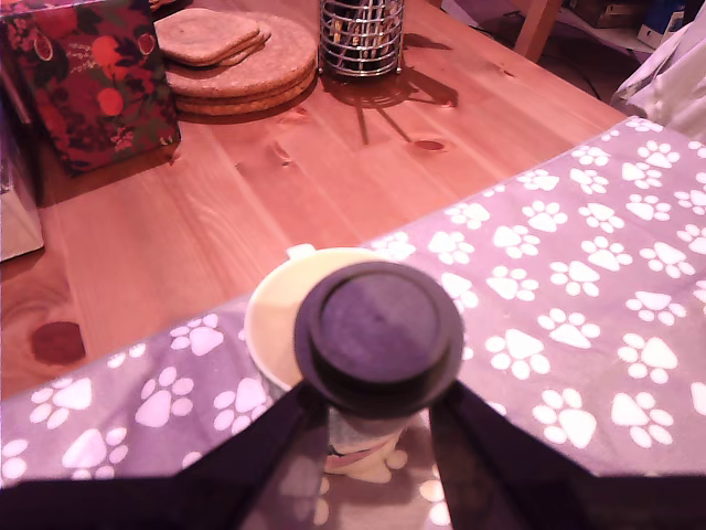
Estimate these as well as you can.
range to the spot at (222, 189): 0.397 m
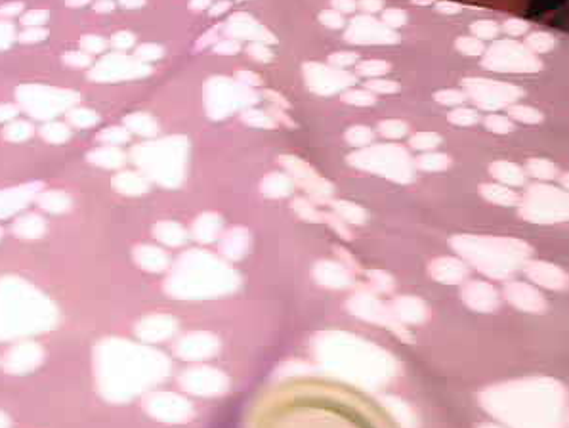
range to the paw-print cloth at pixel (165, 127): 0.267 m
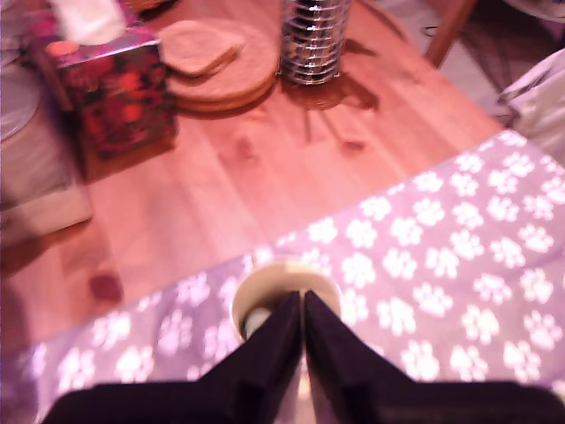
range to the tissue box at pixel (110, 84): 0.397 m
